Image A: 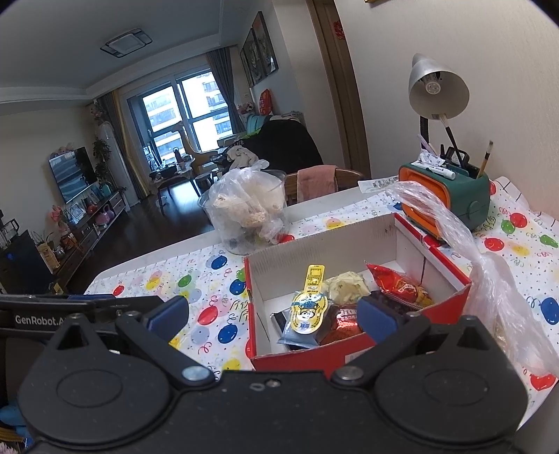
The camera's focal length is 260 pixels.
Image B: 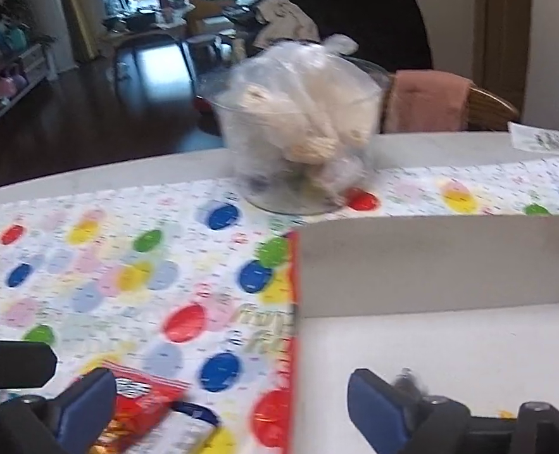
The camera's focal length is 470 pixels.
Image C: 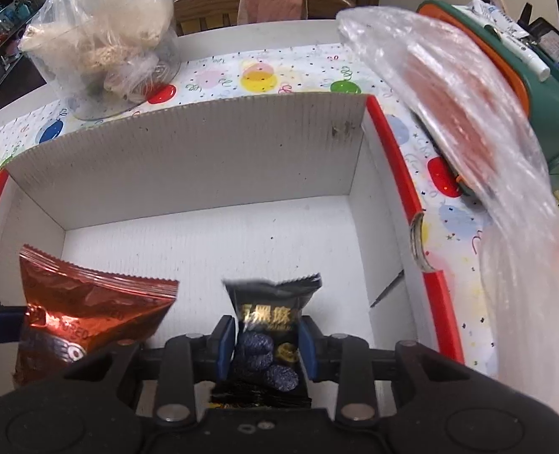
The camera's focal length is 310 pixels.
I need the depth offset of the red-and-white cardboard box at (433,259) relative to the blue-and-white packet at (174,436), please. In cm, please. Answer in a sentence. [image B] The front-to-back separation from the blue-and-white packet at (174,436) back to the red-and-white cardboard box at (433,259) is 6.4 cm.
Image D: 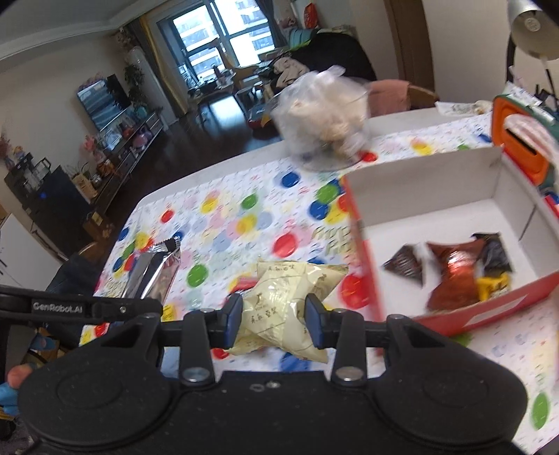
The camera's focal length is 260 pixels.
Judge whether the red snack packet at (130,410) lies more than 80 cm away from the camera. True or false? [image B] False.
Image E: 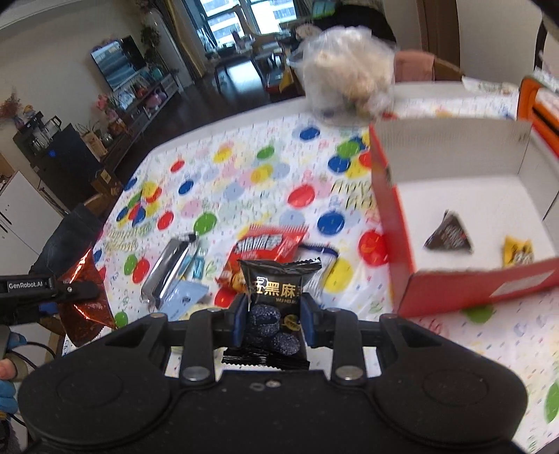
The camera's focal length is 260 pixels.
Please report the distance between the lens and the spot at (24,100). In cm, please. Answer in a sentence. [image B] Looking through the camera, the spot at (24,100) is about 373.1 cm away.
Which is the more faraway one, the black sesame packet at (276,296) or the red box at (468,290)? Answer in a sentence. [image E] Depth comparison of the black sesame packet at (276,296) and the red box at (468,290): the farther is the red box.
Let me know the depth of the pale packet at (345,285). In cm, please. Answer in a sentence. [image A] Measured from the camera, the pale packet at (345,285) is 40.9 cm away.
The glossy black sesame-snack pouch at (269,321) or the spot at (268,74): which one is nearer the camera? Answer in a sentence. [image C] Between the glossy black sesame-snack pouch at (269,321) and the spot at (268,74), the one that comes first in depth is the glossy black sesame-snack pouch at (269,321).
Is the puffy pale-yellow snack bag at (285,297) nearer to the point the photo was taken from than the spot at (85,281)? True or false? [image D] True.
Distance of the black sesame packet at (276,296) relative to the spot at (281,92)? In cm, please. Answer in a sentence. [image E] The distance from the spot at (281,92) to the black sesame packet at (276,296) is 222.8 cm.
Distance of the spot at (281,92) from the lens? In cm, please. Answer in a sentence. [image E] The spot at (281,92) lies at roughly 196.8 cm from the camera.
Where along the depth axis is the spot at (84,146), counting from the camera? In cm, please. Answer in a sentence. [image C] The z-distance from the camera to the spot at (84,146) is 18.5 cm.
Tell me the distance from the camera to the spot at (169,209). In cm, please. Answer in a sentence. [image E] The distance between the lens and the spot at (169,209) is 49.6 cm.
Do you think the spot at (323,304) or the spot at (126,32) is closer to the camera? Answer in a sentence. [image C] Of the spot at (323,304) and the spot at (126,32), the one in front from the camera's view is the spot at (323,304).
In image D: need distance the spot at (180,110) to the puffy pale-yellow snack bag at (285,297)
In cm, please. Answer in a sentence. The puffy pale-yellow snack bag at (285,297) lies at a distance from the spot at (180,110) of about 504.9 cm.
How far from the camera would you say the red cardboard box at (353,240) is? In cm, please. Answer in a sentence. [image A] The camera depth at the red cardboard box at (353,240) is 45.0 cm.
